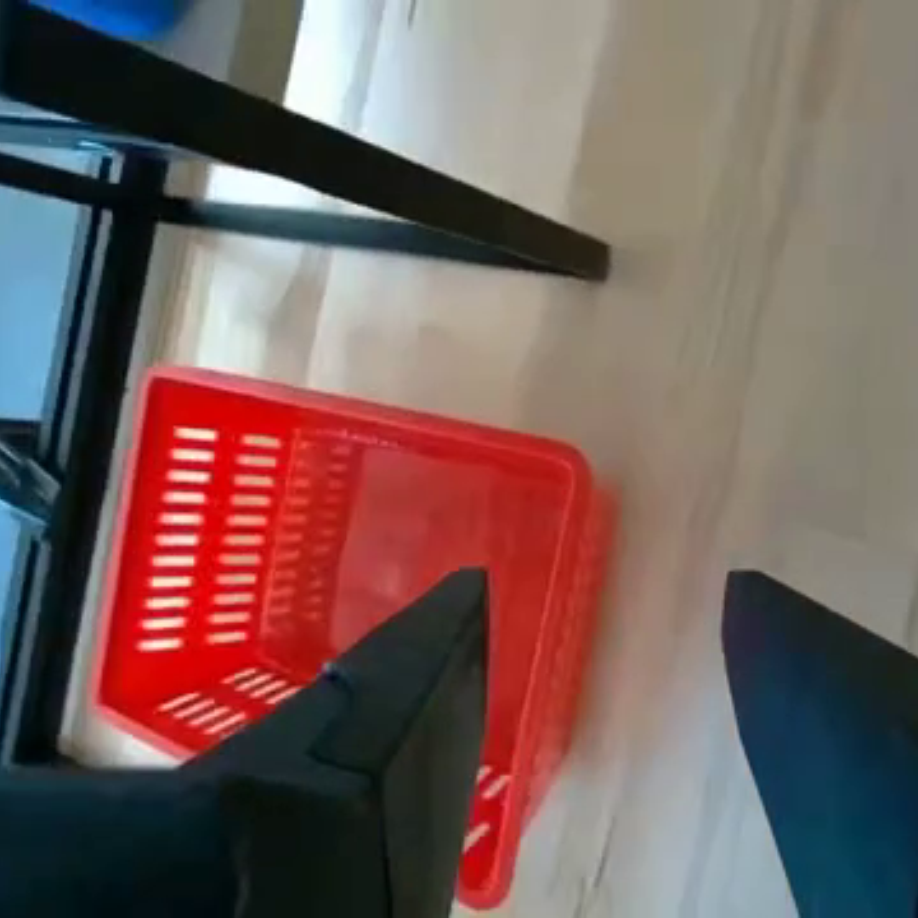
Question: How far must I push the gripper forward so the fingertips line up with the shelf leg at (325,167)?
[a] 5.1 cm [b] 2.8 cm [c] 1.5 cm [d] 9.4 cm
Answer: [a] 5.1 cm

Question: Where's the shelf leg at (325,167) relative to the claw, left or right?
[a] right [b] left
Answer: [b] left

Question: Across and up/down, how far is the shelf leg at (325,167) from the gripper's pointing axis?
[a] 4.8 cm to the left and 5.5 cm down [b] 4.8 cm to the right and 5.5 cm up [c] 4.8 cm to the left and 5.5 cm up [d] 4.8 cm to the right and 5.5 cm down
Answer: [c] 4.8 cm to the left and 5.5 cm up

